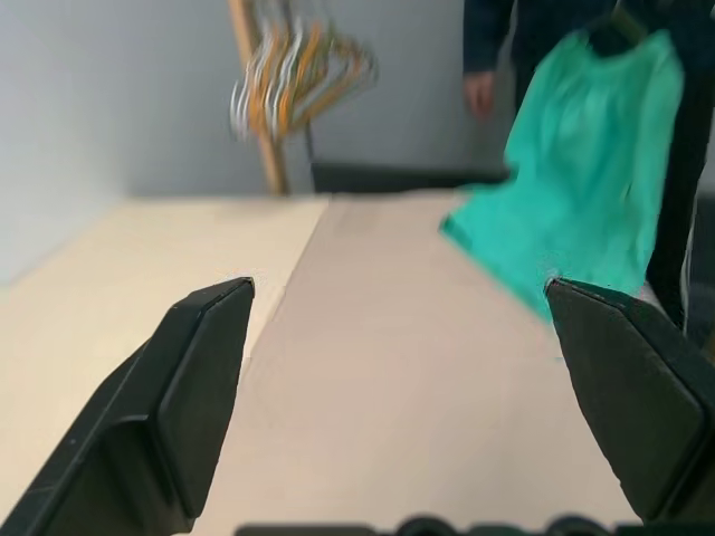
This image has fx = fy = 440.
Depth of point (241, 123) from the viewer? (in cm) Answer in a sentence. The depth of point (241, 123) is 58.5cm.
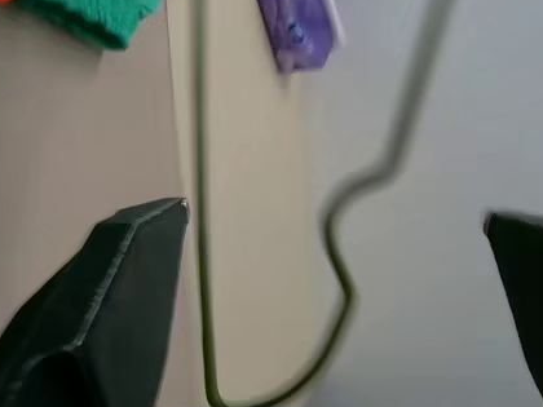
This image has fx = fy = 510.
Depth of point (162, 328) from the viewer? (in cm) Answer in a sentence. The depth of point (162, 328) is 8.6cm.
